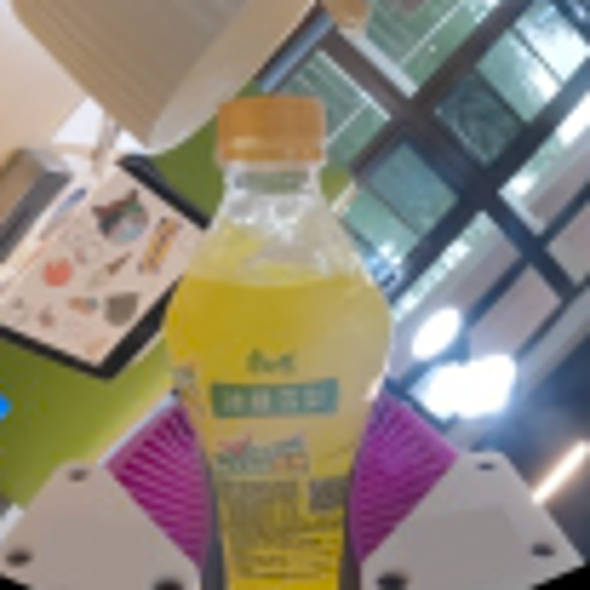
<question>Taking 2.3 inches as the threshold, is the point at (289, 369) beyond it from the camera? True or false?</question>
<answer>true</answer>
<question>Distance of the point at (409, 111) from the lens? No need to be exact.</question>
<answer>94 inches</answer>
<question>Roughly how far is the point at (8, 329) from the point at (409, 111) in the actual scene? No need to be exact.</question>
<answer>92 inches</answer>
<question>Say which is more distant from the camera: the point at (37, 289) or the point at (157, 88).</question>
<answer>the point at (37, 289)</answer>
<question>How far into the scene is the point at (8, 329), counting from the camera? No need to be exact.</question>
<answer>19 inches</answer>
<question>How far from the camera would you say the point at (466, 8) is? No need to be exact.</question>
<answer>86 inches</answer>
